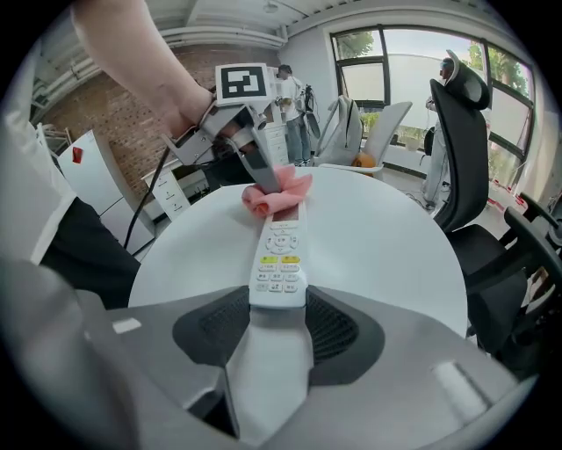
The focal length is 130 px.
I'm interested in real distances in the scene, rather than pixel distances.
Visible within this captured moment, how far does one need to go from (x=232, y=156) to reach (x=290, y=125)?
253.3cm

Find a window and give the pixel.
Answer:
(394, 66)

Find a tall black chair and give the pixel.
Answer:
(461, 141)

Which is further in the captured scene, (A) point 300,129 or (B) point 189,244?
(A) point 300,129

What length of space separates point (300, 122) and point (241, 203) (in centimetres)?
252.6

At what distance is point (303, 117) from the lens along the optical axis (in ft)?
6.42

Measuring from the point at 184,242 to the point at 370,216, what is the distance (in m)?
0.30

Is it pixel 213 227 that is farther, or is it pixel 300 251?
pixel 213 227

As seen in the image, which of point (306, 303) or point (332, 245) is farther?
point (332, 245)

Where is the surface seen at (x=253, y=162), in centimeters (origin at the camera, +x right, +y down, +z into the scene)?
(-3.4, -7.9, 16.1)

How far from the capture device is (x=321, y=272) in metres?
0.13

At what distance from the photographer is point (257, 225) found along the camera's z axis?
199 mm

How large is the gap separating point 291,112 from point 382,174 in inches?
87.80

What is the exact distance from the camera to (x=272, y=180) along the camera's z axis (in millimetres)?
183

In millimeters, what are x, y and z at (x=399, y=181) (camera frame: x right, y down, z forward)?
(1843, -631, 1557)

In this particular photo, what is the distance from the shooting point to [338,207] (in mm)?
196

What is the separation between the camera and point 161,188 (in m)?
1.07

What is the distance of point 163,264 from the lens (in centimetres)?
16.9

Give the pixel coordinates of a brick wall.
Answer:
[113, 113]

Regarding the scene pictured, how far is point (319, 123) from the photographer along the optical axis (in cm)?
243.4
